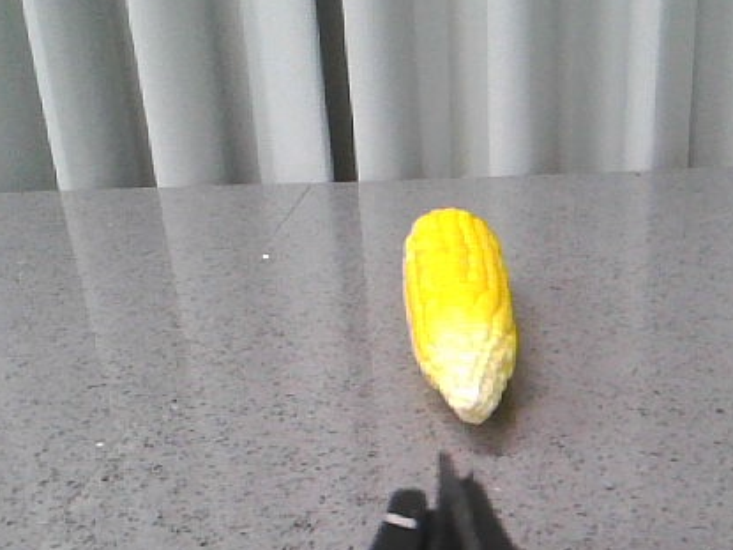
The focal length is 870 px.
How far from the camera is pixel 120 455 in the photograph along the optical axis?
339 millimetres

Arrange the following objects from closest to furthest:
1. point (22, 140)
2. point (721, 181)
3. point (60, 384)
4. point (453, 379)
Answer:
1. point (453, 379)
2. point (60, 384)
3. point (721, 181)
4. point (22, 140)

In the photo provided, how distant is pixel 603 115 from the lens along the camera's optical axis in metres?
0.71

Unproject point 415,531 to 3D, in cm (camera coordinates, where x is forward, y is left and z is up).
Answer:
(9.7, -0.6, -2.9)

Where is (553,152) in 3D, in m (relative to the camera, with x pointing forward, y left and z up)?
(0.727, -0.157, 0.102)

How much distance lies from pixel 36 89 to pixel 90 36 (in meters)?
0.07

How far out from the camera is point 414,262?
40.9 cm

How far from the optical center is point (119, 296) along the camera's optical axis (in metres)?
0.51

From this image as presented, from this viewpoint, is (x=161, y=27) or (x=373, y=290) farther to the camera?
(x=161, y=27)

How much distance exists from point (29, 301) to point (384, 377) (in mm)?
243

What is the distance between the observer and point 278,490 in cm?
30.6

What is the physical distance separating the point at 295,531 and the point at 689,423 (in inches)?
6.10

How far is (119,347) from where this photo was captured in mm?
441

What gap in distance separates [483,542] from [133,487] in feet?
0.81

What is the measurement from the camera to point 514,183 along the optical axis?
28.04 inches

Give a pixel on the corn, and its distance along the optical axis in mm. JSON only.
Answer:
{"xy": [463, 308], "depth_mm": 345}

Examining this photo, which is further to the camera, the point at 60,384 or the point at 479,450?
the point at 60,384

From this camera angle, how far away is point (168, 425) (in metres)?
0.36
